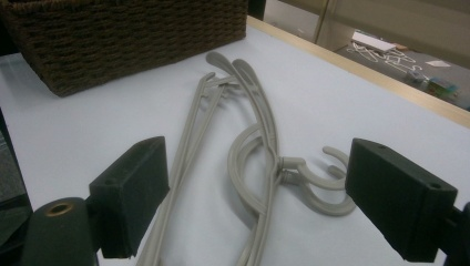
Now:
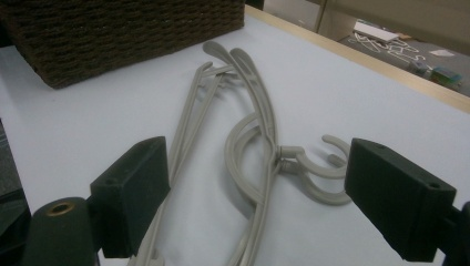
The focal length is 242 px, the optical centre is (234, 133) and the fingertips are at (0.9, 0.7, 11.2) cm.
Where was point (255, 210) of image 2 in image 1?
[257, 220]
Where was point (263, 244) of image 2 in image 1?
[265, 254]
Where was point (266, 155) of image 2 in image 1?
[268, 166]
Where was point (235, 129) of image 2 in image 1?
[238, 139]
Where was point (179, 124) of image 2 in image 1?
[182, 134]
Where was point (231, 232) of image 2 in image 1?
[234, 242]
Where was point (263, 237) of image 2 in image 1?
[265, 247]
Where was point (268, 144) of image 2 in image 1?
[270, 155]
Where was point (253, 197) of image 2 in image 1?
[255, 208]
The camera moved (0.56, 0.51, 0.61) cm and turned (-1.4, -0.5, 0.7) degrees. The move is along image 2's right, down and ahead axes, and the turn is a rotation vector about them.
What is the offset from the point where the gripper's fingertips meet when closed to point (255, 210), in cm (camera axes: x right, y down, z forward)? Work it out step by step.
In image 1: (257, 220)
Lens distortion: small
Corrected for the turn = (257, 220) rotated by (1.4, 0.5, -0.7) degrees = (260, 213)
Shift in x = 260 - 255 = 5 px, too small to triangulate
Depth by eye ≈ 22.0 cm
Right of the camera = (x - centre x) * depth / focal length = (255 - 234) * 22.0 / 242 = 1.9 cm
Down from the camera = (y - centre y) * depth / focal length = (210 - 133) * 22.0 / 242 = 7.0 cm
Offset = (right, down, depth) - fingertips = (1.9, 7.0, 22.0) - (0.9, 0.7, 11.2) = (1.0, 6.3, 10.8) cm
If I closed now, would that point be between the fingertips? no
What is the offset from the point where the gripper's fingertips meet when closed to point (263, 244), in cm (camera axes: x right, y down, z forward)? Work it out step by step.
In image 1: (265, 254)
Lens distortion: small
Corrected for the turn = (265, 254) rotated by (1.4, 0.5, -0.7) degrees = (268, 246)
Shift in x = 268 - 263 = 5 px, too small to triangulate
Depth by eye ≈ 20.6 cm
Right of the camera = (x - centre x) * depth / focal length = (263 - 234) * 20.6 / 242 = 2.5 cm
Down from the camera = (y - centre y) * depth / focal length = (244 - 133) * 20.6 / 242 = 9.4 cm
Offset = (right, down, depth) - fingertips = (2.5, 9.4, 20.6) - (0.9, 0.7, 11.2) = (1.6, 8.7, 9.4) cm
If I closed now, would that point be between the fingertips? no
